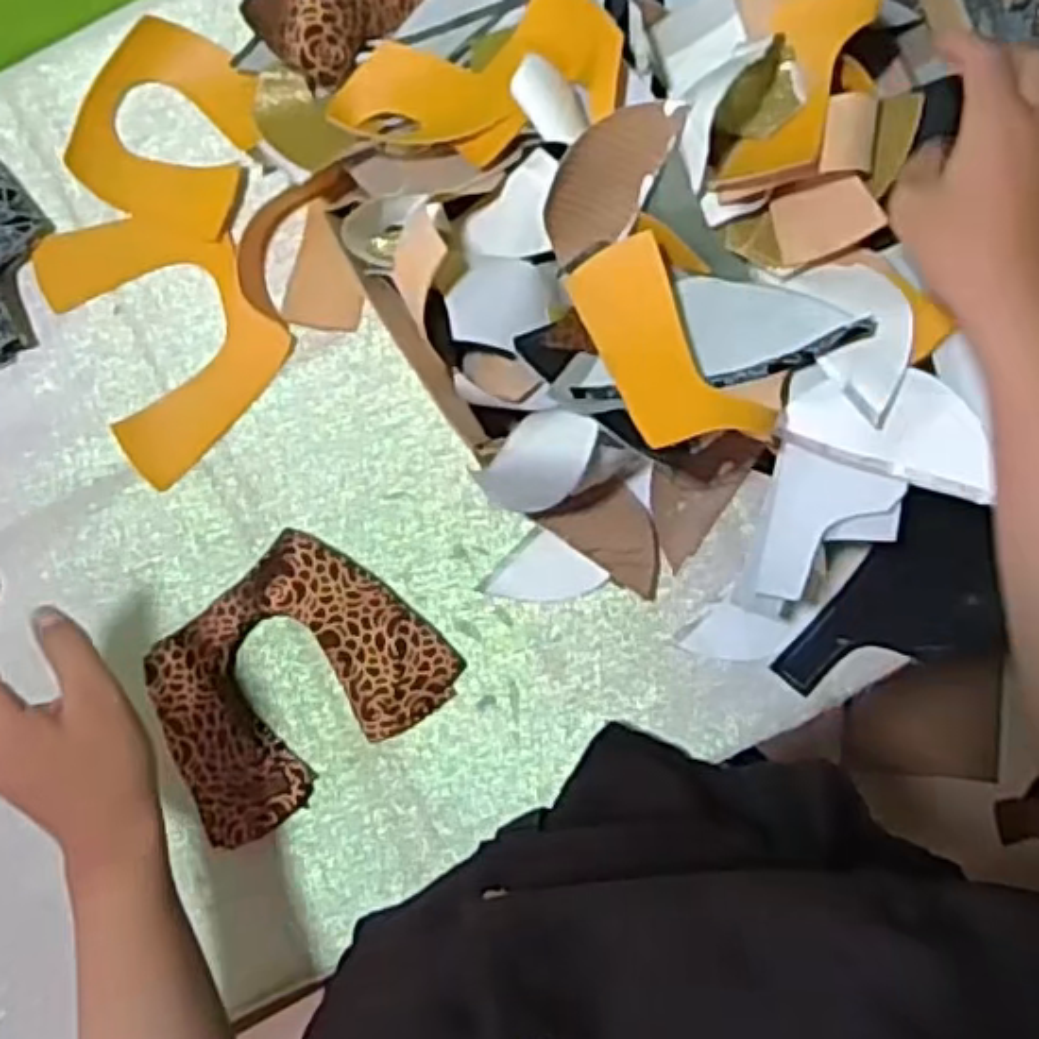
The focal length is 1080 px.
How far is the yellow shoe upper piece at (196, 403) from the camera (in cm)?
66.7
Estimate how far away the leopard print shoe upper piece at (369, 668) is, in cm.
63.1
